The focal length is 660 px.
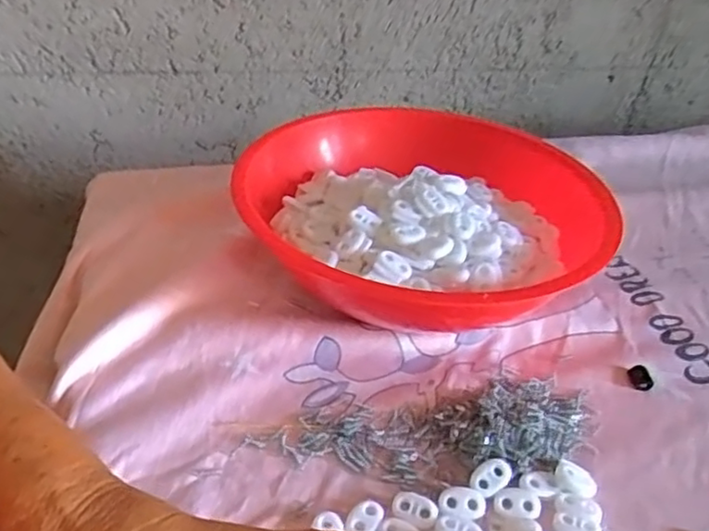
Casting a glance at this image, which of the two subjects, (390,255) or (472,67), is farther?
(472,67)

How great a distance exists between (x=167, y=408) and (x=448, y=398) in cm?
16.0

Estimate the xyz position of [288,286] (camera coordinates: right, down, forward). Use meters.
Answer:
(-0.045, 0.014, 0.450)

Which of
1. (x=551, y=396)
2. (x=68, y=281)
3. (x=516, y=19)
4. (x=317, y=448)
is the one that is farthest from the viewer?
(x=516, y=19)

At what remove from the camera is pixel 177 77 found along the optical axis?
718mm

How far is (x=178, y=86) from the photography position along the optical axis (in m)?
0.725

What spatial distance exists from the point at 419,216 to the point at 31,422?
252 millimetres

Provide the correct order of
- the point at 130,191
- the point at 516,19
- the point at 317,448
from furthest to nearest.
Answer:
the point at 516,19 > the point at 130,191 > the point at 317,448

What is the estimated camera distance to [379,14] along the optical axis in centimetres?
73.5

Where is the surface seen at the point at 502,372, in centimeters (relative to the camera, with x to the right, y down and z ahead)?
(9.1, 6.6, 40.6)

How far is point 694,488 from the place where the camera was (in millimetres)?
350

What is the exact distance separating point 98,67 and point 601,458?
60.7 cm

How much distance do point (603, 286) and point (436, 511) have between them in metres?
0.242

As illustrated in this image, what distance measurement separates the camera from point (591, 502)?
1.088 feet

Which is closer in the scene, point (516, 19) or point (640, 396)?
point (640, 396)

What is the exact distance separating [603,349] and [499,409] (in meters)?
0.109

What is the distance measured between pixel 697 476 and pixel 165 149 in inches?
24.74

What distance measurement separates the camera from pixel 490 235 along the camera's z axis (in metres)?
0.399

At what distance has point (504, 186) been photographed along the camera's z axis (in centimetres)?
50.0

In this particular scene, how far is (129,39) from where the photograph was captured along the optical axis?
0.677m

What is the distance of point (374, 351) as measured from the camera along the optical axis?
412 millimetres

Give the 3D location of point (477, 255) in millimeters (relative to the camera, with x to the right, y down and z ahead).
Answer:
(73, -6, 390)

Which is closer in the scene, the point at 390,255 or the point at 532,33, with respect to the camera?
the point at 390,255
